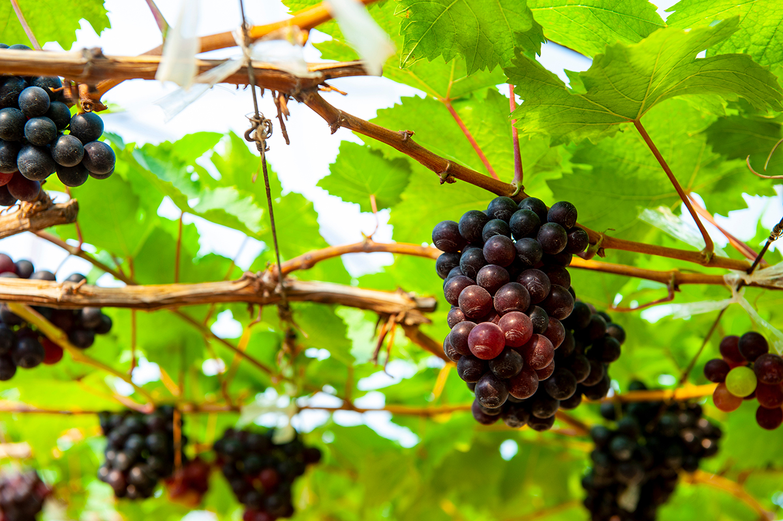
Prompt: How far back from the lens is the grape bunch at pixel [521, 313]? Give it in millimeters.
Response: Approximately 408 millimeters.

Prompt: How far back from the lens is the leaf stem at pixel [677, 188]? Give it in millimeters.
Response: Approximately 474 millimeters.

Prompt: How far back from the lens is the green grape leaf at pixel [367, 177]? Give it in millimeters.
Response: Approximately 627 millimeters.

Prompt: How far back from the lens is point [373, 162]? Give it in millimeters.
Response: Approximately 618 millimeters.

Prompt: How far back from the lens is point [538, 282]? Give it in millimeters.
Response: Approximately 417 millimeters.

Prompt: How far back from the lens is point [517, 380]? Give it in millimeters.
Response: Approximately 413 millimeters.

